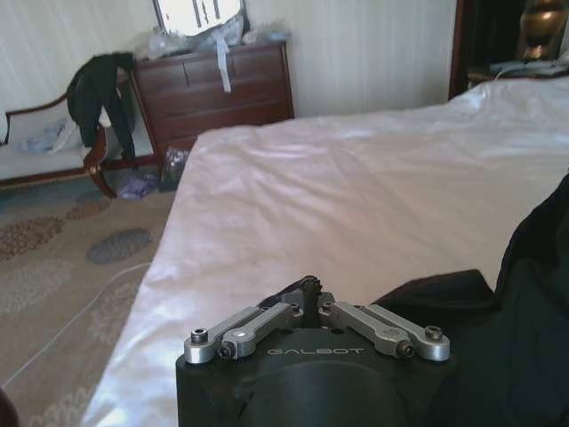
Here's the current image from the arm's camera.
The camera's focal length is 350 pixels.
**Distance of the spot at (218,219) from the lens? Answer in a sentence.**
In this image, the depth of the spot at (218,219) is roughly 0.73 m.

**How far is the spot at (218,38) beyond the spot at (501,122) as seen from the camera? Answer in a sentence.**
In this image, the spot at (218,38) is behind the spot at (501,122) by roughly 1.36 m.

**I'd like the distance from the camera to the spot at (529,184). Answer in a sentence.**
The spot at (529,184) has a depth from the camera of 0.71 m.

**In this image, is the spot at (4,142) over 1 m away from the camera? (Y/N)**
Y

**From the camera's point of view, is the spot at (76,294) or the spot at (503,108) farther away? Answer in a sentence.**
Between the spot at (76,294) and the spot at (503,108), the one that lies farther from the camera is the spot at (76,294).

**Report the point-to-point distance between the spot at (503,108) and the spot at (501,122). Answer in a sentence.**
The distance from the spot at (503,108) to the spot at (501,122) is 0.16 m.

